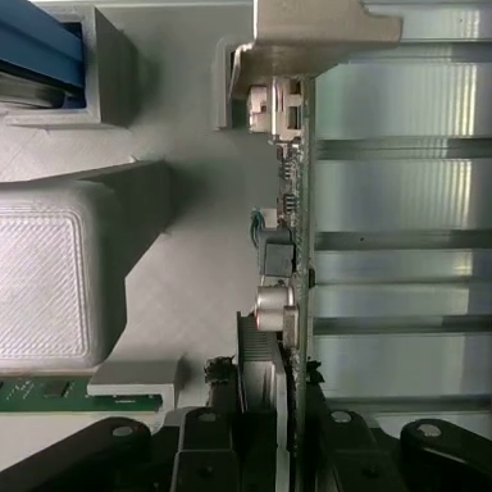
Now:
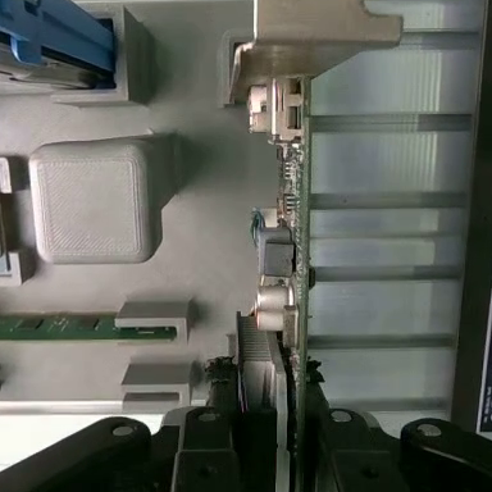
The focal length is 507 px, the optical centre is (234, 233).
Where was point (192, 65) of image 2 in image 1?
[182, 81]
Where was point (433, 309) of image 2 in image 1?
[467, 366]
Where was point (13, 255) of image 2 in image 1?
out of view
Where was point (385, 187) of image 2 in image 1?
[409, 224]
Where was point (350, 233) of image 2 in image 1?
[369, 278]
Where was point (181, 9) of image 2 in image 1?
[168, 15]
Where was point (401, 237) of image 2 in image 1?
[429, 283]
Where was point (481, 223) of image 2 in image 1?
out of view
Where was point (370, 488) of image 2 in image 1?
on the gripper
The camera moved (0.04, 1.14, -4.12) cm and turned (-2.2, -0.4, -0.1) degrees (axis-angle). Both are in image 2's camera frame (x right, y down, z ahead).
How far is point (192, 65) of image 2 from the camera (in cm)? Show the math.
Same point in image 1: (182, 81)
Lens distortion: small
With the camera's turn undone = (182, 81) rotated by (2.2, 0.4, 0.1) degrees = (185, 60)
Parallax in x = 185 - 192 = -7 px, too small to triangulate
Depth by eye ≈ 24.7 cm
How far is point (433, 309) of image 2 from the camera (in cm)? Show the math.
Same point in image 1: (467, 366)
Lens distortion: small
With the camera's turn undone = (467, 366) rotated by (2.2, 0.4, 0.1) degrees = (469, 346)
Parallax in y = 346 - 309 = 37 px
Pixels from centre = 346 - 233 = 113 px
Depth = (focal length * move down - pixels from centre * move ahead) / parallax = (507 * 1.14 - 113 * (-4.12)) / 37 = (577.98 - (-465.56)) / 37 = 1043.54 / 37 = 28.2 cm
